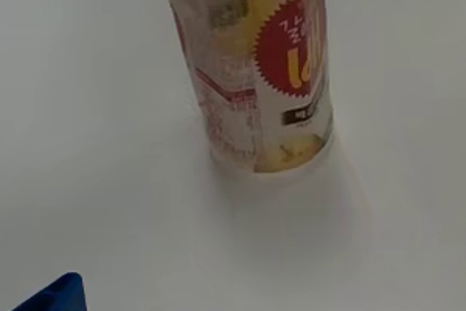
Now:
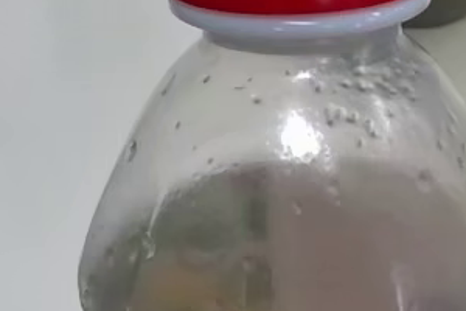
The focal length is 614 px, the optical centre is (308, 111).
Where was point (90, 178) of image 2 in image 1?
hidden
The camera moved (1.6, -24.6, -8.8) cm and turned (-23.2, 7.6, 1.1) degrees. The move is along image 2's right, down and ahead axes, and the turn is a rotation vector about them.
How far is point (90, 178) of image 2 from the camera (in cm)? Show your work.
Match in image 1: hidden, so can't triangulate
Estimated depth ≈ 41.7 cm
